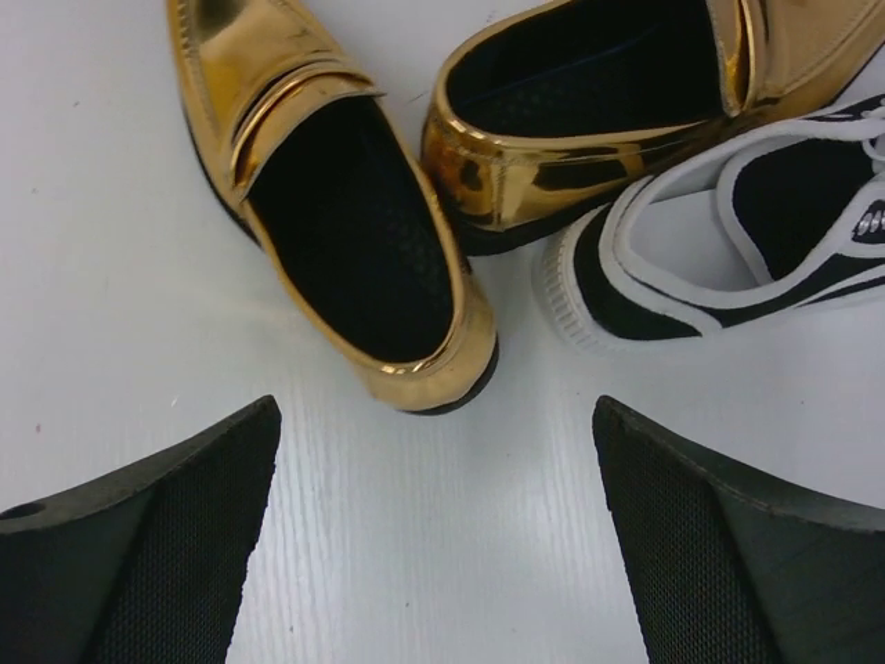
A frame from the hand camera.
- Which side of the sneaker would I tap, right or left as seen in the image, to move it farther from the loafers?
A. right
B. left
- B
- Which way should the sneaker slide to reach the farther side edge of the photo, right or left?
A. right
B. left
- B
